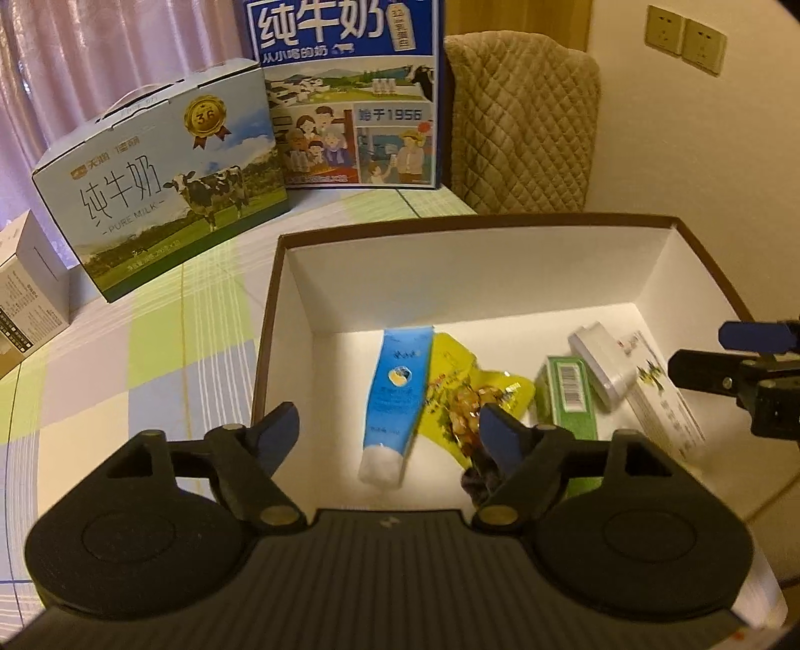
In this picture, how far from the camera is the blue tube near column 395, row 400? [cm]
Depth: 27.6 centimetres.
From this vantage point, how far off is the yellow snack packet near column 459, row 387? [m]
The yellow snack packet near column 459, row 387 sits about 0.272 metres away.
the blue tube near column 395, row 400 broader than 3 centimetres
Yes
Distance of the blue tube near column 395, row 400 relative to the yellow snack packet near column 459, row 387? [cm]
Somewhere around 4.9 centimetres.
